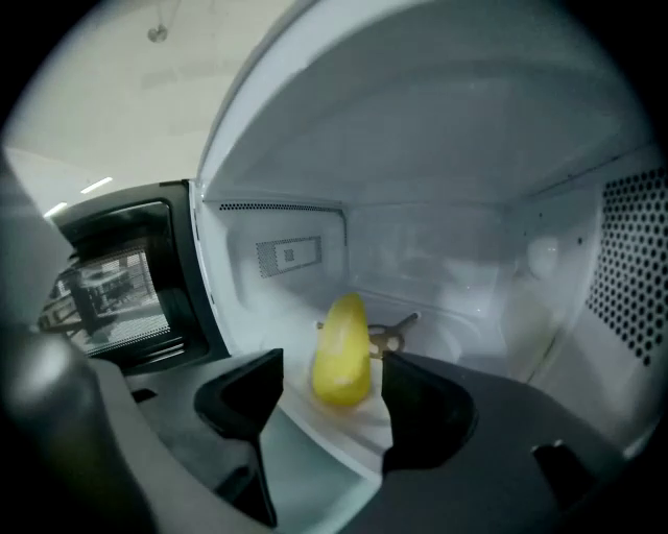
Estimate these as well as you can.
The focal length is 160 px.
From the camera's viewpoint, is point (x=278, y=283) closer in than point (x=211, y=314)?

No

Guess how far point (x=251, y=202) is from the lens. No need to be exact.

Roughly 166 mm

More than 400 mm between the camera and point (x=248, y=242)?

No

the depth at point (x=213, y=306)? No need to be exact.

Roughly 156 mm

